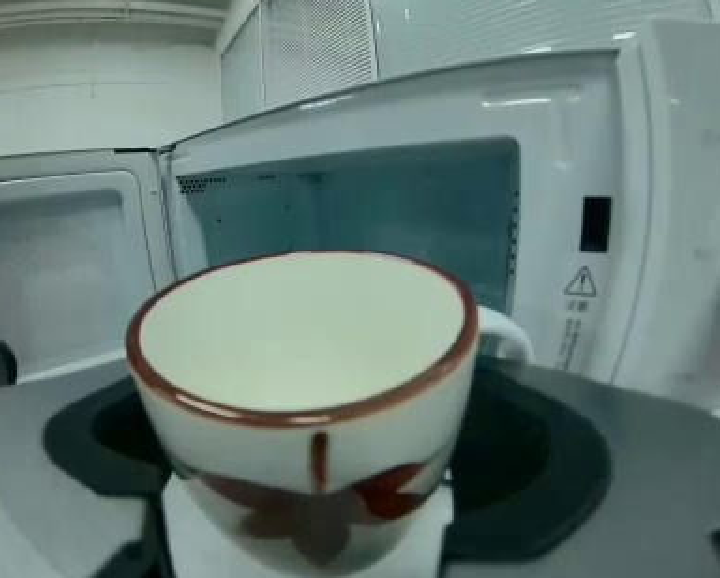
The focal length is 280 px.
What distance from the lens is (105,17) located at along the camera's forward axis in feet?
3.620

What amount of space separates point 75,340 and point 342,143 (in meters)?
0.293

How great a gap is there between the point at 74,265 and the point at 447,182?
425 mm

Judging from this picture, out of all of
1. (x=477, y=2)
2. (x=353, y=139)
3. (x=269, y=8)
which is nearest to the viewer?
(x=353, y=139)

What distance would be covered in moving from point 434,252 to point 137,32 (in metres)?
3.434

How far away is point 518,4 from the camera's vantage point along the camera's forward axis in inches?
19.51

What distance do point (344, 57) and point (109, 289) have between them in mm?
1317

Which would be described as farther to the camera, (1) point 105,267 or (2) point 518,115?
(1) point 105,267

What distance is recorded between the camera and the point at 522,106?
0.093 metres

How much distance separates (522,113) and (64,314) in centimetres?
35.6

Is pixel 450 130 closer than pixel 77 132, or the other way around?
pixel 450 130

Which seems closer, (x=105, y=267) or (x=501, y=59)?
(x=501, y=59)

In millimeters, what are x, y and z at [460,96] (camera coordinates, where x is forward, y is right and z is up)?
(102, 46, 79)

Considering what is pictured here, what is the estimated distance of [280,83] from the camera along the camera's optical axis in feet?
4.624

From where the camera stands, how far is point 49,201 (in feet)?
0.472

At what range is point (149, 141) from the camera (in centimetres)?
197.6

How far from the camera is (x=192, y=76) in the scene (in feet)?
6.572

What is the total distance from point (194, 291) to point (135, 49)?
3.399 m

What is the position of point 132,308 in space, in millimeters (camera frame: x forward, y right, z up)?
(231, -220, -31)

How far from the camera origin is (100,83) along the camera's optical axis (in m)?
1.482

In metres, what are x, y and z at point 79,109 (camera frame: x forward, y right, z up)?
(1.458, -2.547, 1.493)

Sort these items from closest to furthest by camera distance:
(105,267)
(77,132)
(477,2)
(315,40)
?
(105,267) → (477,2) → (315,40) → (77,132)

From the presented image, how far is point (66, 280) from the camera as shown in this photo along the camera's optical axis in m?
0.175
